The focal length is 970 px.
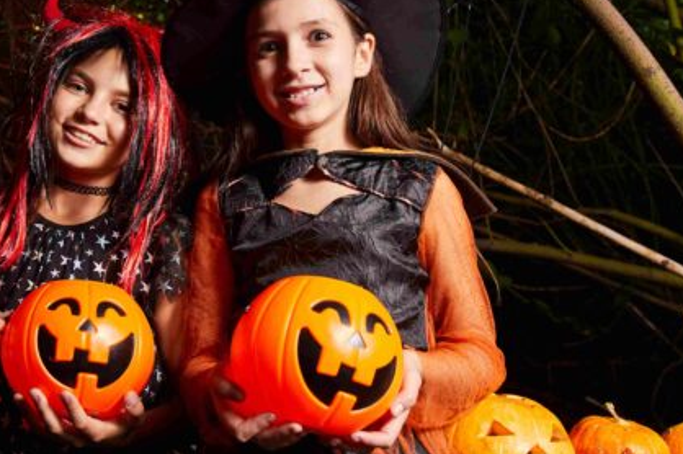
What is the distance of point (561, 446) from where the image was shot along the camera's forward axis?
2823 mm

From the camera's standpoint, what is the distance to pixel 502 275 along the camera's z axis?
16.0ft

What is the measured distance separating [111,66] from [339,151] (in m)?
0.57

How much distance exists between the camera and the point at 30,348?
1843 mm

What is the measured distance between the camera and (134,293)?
215 cm

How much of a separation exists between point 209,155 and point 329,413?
1.22 meters

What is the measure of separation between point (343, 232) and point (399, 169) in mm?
199

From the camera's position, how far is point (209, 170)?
7.39 ft

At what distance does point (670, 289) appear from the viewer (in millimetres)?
4245

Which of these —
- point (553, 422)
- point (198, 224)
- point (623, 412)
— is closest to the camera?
point (198, 224)

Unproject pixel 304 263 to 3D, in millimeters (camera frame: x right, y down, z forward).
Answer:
(-81, 73, 2010)

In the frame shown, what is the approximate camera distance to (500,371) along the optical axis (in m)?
2.09

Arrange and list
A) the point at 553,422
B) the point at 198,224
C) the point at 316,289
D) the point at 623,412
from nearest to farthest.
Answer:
the point at 316,289 < the point at 198,224 < the point at 553,422 < the point at 623,412

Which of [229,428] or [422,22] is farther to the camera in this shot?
[422,22]

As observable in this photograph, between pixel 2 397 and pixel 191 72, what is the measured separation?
2.81 feet

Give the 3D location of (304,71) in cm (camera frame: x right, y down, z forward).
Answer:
(-8, -32, 199)

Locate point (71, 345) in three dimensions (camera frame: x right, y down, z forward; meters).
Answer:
(-0.52, 0.23, 1.83)

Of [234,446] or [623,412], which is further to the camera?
[623,412]

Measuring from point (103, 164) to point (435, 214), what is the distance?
75 centimetres

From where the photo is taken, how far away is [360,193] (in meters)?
2.06

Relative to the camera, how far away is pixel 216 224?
214cm

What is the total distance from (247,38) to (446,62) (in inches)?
94.2

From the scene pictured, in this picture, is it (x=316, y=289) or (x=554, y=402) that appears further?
(x=554, y=402)
